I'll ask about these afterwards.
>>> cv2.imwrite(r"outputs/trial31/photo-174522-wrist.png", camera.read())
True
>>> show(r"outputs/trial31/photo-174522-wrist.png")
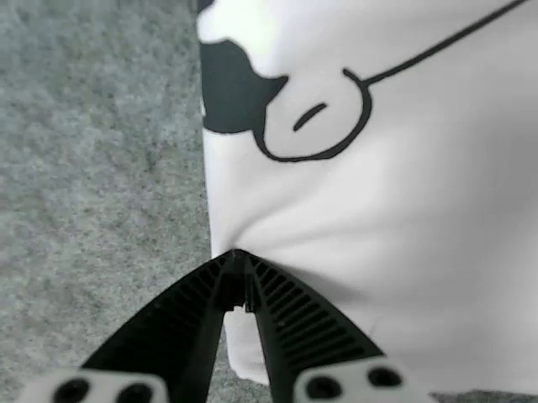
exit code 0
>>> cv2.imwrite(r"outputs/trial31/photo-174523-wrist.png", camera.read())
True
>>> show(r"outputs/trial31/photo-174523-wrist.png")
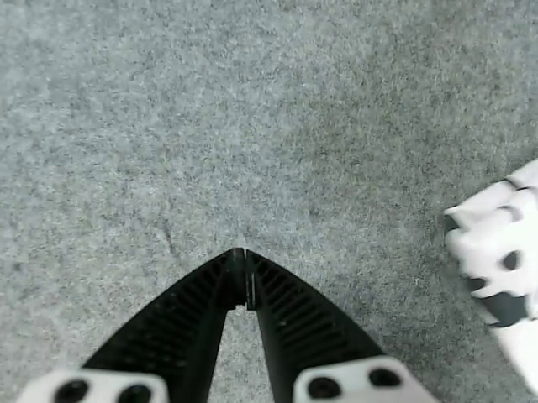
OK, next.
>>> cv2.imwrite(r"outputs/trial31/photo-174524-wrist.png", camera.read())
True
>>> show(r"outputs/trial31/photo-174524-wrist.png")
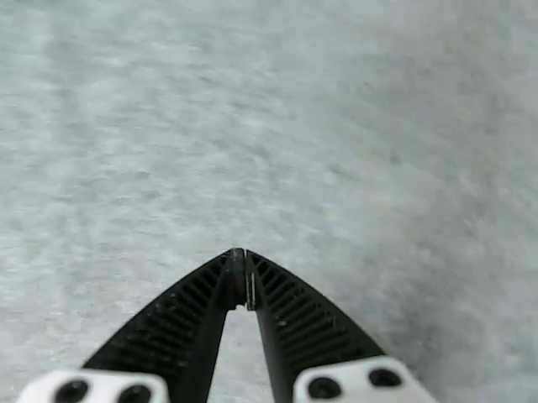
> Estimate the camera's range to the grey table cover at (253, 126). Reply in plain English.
I'd estimate 236 mm.
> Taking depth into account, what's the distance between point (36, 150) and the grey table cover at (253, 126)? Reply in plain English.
I get 137 mm.
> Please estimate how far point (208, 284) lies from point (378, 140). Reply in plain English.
Straight line: 164 mm.
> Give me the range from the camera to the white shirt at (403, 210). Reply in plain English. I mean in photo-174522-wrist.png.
I'd estimate 132 mm.
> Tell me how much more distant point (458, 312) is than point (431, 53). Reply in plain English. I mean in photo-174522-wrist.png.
I'd say 29 mm.
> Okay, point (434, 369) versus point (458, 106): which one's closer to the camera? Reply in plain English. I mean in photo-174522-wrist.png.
Point (458, 106) is closest.
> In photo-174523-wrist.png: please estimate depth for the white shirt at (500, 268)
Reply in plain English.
The camera is 175 mm from the white shirt at (500, 268).
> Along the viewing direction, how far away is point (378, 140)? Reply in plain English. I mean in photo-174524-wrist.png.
Looks like 237 mm.
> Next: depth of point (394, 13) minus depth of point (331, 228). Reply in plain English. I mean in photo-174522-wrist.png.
Approximately -27 mm.
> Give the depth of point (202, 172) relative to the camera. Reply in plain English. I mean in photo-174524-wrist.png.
It's roughly 241 mm from the lens.
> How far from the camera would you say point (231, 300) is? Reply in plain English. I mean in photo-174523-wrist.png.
120 mm from the camera.
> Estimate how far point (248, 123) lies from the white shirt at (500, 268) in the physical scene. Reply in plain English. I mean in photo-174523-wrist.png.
That's roughly 137 mm.
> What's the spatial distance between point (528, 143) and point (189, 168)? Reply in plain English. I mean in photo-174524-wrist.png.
Estimated: 211 mm.
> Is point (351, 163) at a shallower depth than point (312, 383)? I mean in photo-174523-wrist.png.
No
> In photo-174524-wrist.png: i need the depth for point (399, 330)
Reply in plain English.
Approximately 257 mm.
